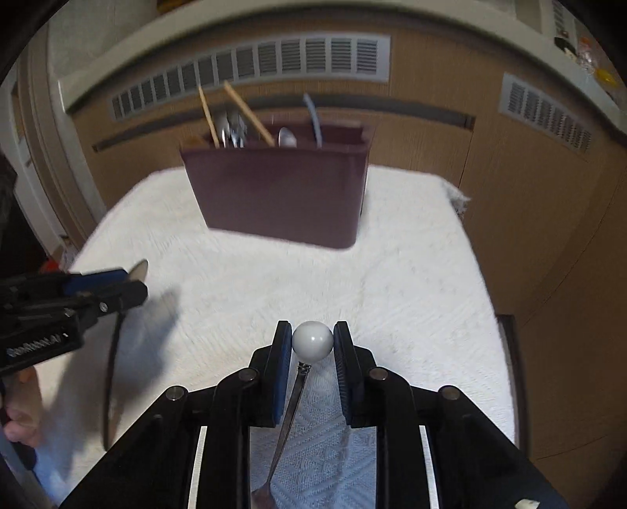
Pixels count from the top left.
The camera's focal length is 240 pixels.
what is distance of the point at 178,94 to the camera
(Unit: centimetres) About 30.7 cm.
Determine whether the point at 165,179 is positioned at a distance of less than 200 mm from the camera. Nope.
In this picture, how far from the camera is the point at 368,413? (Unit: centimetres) About 6.2 cm.
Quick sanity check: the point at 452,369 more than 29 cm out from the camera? Nope.
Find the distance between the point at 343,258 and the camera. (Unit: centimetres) About 22.8 cm.
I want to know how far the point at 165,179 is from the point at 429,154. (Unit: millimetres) About 485 mm.
